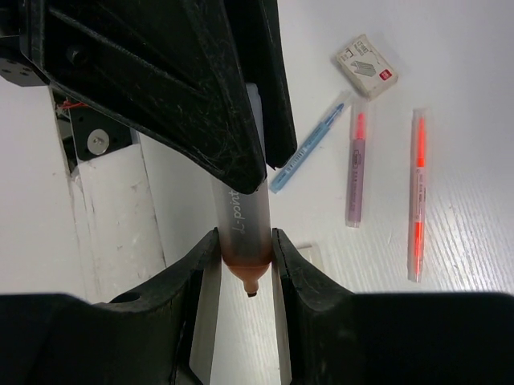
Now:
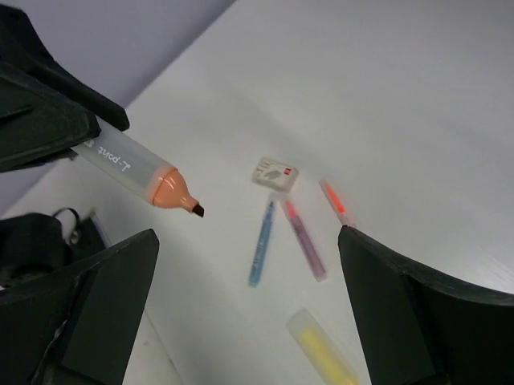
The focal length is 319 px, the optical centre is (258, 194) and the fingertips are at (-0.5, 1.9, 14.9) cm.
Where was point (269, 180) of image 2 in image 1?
[355, 74]
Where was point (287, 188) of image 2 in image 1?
[371, 96]
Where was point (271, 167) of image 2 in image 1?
[368, 56]
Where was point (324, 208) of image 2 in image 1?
[400, 148]
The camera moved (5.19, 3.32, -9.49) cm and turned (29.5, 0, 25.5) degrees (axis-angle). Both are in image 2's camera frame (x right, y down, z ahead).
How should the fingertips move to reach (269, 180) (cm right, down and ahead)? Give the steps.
In image 1: (355, 74)
Lens distortion: small
With the camera's turn undone = (355, 74) rotated by (-29.5, 0, -25.5) degrees = (326, 211)
Disparity in x = 326 - 269 = 57 px
Pixels from centre = 326 - 258 = 68 px
Depth = (focal length * move right - pixels from centre * move ahead) / disparity = (319 * 5.19 - 68 * (-9.49)) / 57 = (1655.61 - (-645.32)) / 57 = 2300.93 / 57 = 40.4 cm
Right of the camera = (x - centre x) * depth / focal length = (269 - 258) * 40.4 / 319 = 1.4 cm
Down from the camera = (y - centre y) * depth / focal length = (180 - 194) * 40.4 / 319 = -1.8 cm
From the fingertips = (right, down, depth) - fingertips = (1.4, -1.8, 40.4) - (-0.5, 1.9, 14.9) = (1.9, -3.7, 25.5) cm
Is that point where the fingertips would close? no
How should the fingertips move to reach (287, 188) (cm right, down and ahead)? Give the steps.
In image 1: (371, 96)
Lens distortion: small
With the camera's turn undone = (371, 96) rotated by (-29.5, 0, -25.5) degrees = (350, 222)
Disparity in x = 350 - 287 = 63 px
Pixels from centre = 350 - 258 = 92 px
Depth = (focal length * move right - pixels from centre * move ahead) / disparity = (319 * 5.19 - 92 * (-9.49)) / 63 = (1655.61 - (-873.08)) / 63 = 2528.69 / 63 = 40.1 cm
Right of the camera ~ 3.7 cm
Down from the camera ~ -0.9 cm
From the fingertips = (right, down, depth) - fingertips = (3.7, -0.9, 40.1) - (-0.5, 1.9, 14.9) = (4.2, -2.8, 25.2) cm
Is that point where the fingertips would close? no
